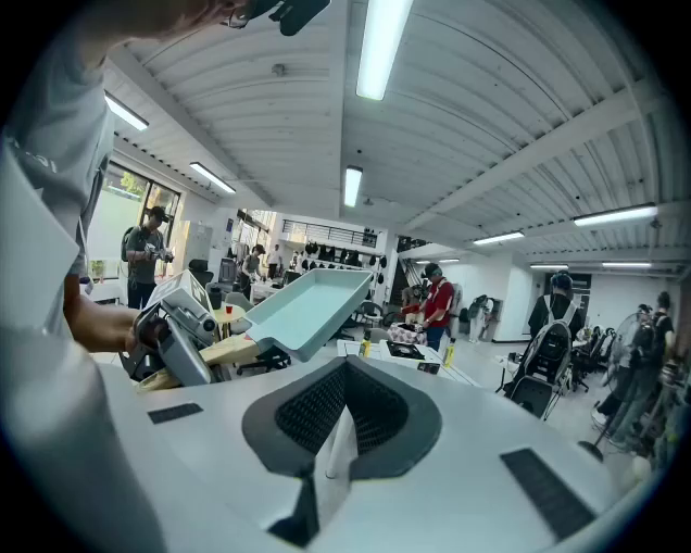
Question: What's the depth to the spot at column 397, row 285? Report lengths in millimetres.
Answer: roughly 5396 mm

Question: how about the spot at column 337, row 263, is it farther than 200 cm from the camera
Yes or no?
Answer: yes

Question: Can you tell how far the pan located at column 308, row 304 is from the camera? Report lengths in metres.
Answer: roughly 0.319 m

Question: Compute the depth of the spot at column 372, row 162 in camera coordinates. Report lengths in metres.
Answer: roughly 2.101 m

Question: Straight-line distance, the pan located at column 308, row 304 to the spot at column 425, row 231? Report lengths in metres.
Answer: roughly 5.032 m

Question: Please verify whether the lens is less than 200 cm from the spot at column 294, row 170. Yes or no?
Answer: no

